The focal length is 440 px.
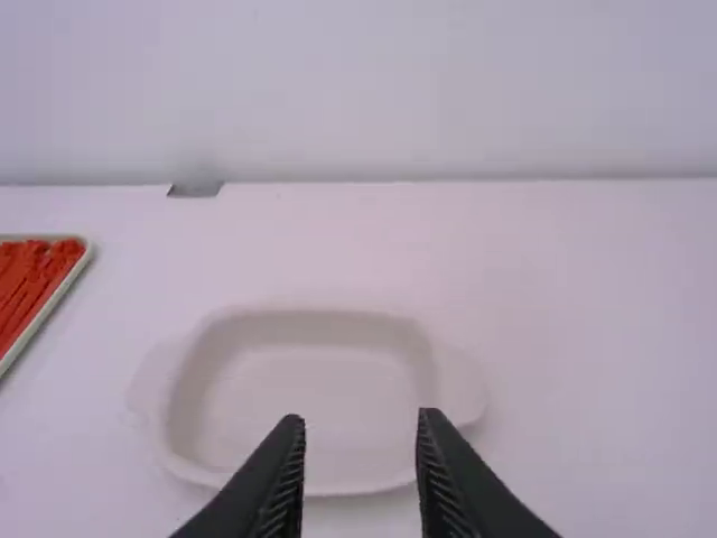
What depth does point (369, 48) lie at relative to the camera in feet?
1.560

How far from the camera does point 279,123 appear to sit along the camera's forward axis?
532 millimetres

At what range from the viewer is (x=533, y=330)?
37.6cm

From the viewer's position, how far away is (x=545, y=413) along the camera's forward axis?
0.320 metres

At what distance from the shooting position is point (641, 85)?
0.489m

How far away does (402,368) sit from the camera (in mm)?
345

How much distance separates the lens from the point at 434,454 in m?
0.088

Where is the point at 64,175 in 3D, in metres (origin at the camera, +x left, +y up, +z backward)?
(0.400, 0.134, -0.589)

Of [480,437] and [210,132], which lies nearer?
[480,437]

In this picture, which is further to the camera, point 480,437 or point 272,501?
point 480,437

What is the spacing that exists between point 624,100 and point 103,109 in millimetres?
615

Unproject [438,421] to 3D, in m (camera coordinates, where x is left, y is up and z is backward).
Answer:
(-0.017, -0.032, -0.094)

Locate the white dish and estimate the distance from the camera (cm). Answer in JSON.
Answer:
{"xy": [303, 382], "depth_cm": 34.2}

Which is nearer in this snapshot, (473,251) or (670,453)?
(670,453)

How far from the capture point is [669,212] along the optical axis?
0.495 metres

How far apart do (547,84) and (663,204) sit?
0.195m

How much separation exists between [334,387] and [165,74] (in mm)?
408

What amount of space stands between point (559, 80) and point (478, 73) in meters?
0.092
